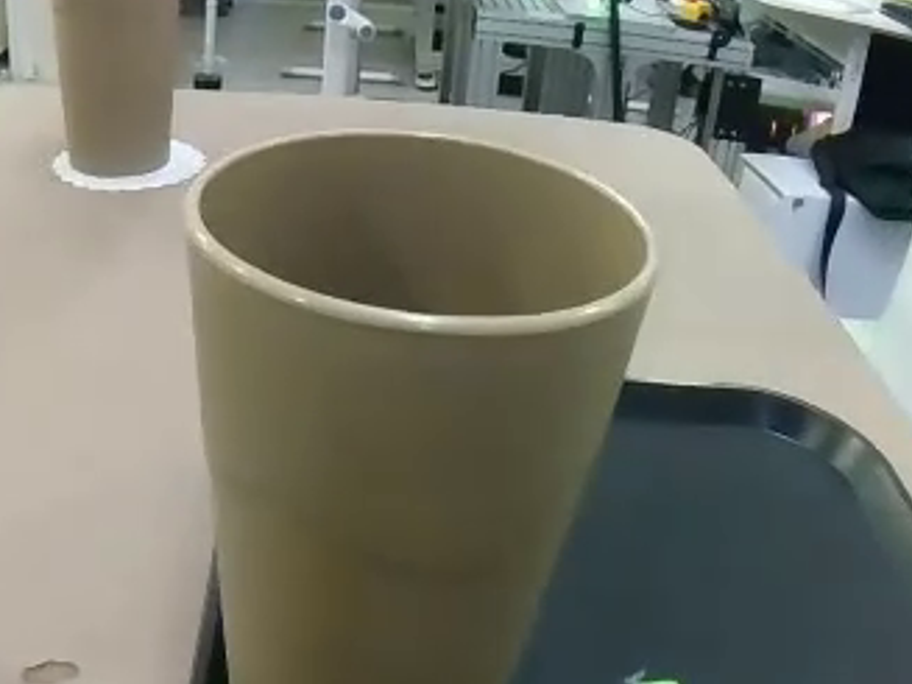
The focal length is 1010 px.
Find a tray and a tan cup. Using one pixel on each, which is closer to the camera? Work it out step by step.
Tray: pixel (754, 562), depth ≈ 33.6 cm
Tan cup: pixel (444, 484), depth ≈ 16.3 cm
Depths: 16.3 < 33.6
Answer: tan cup
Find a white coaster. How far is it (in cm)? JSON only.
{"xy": [154, 180], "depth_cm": 61.2}
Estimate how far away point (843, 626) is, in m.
0.31
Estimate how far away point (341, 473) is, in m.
0.17
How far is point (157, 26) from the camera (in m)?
0.56
